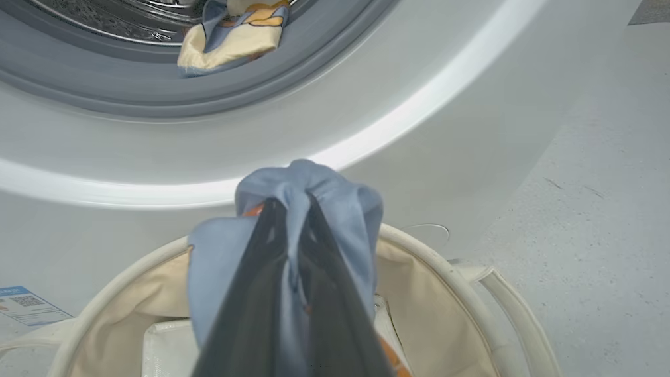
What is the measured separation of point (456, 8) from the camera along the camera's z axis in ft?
0.666

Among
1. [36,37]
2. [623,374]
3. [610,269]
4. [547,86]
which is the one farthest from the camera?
[610,269]

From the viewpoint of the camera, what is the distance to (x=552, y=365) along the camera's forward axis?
27.6cm

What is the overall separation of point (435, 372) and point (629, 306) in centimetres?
37.5

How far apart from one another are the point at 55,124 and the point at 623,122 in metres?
0.982

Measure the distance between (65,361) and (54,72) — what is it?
196 mm

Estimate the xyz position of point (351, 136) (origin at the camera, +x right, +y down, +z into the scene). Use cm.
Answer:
(1.3, -4.1, 26.3)

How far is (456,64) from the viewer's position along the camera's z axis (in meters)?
0.229

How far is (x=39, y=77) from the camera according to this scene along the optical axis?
173 mm

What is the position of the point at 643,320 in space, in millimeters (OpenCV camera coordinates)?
(412, 176, 463)

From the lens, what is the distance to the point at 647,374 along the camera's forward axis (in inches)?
16.43

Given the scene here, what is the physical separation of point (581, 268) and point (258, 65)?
0.545 metres

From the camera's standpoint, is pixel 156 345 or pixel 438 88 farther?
pixel 156 345

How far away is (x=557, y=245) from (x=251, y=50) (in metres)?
0.541

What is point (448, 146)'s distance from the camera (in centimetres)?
27.8

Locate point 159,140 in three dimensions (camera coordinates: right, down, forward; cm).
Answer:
(-13.0, -3.5, 22.8)

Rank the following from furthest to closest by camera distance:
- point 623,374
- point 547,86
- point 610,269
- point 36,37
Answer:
1. point 610,269
2. point 623,374
3. point 547,86
4. point 36,37

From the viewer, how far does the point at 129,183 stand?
0.248 meters

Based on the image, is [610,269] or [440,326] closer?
[440,326]

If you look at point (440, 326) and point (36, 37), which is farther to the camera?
point (440, 326)

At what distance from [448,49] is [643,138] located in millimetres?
741

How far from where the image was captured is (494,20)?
8.21 inches

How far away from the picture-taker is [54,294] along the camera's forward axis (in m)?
0.325
